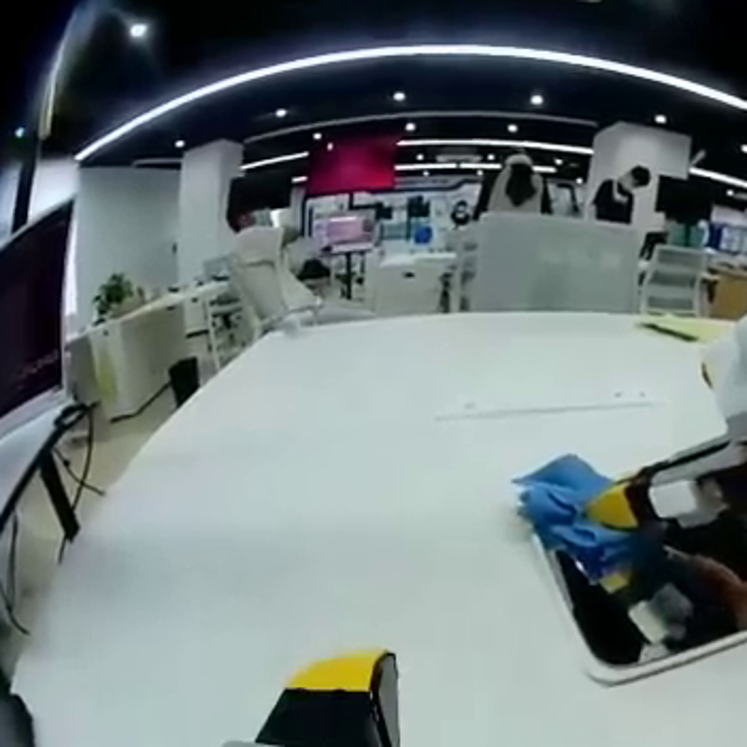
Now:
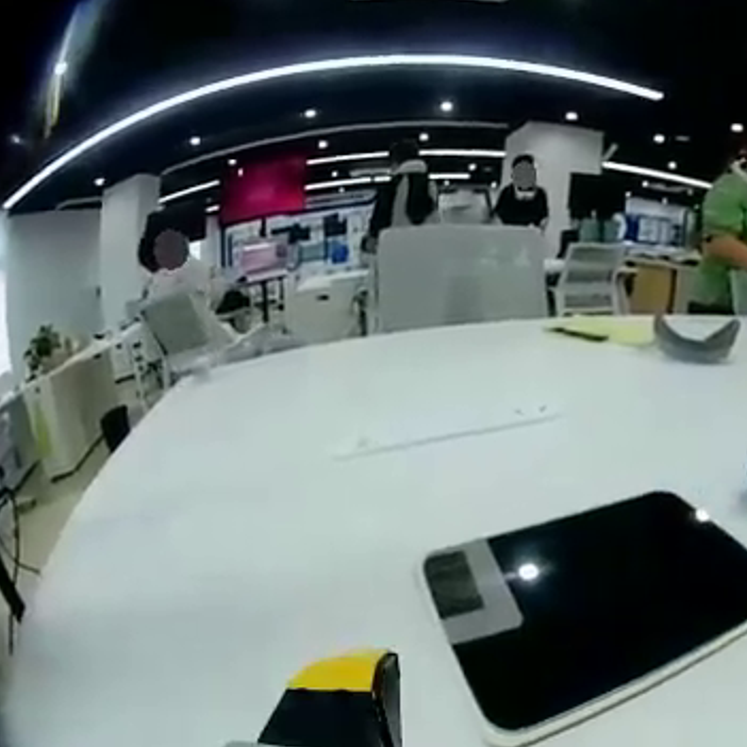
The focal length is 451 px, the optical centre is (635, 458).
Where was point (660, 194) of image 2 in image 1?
[744, 204]
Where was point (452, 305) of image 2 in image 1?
[537, 293]
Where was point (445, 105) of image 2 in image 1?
[535, 99]
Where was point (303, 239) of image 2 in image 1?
[385, 217]
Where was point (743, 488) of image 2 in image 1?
out of view
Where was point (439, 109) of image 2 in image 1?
[529, 102]
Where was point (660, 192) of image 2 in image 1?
[744, 202]
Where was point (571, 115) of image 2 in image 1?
[660, 119]
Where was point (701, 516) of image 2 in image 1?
out of view
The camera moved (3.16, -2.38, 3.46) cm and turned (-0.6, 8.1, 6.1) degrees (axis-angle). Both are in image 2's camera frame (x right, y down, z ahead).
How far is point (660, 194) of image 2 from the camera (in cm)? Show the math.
Match in image 1: (744, 204)
Lens distortion: too large to triangulate
Estimated depth ≈ 547.5 cm
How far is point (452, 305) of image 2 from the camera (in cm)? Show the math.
Match in image 1: (537, 293)
Lens distortion: too large to triangulate
Estimated depth ≈ 100.6 cm
